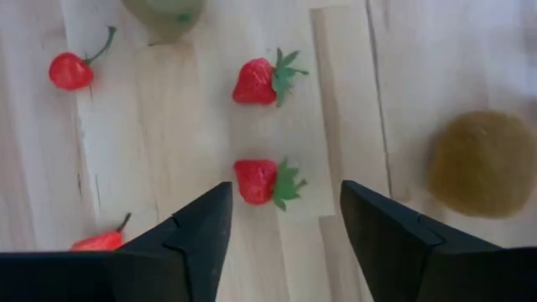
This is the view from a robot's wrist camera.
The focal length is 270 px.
(1) How far forward along the gripper's pointing direction does the small red strawberry seen at (263, 85) sit relative to the gripper's fingertips? Use centimetres. Digits only.
Solution: 8.2
(2) Could you estimate how far the brown kiwi seen at (483, 163) is from the camera? Use centimetres. Digits only.
Solution: 16.6
(3) Is the small red strawberry seen at (263, 85) higher or lower than the gripper's aim point in the wrist camera, and by what distance? Use centimetres. Digits only. Positive means up.
Solution: 3.3
(4) Horizontally speaking, is the small red strawberry seen at (263, 85) right of the tool tip? Return a boolean.
Solution: False
(5) Relative to my gripper, is the brown kiwi seen at (483, 163) on the left or the right?
Solution: right
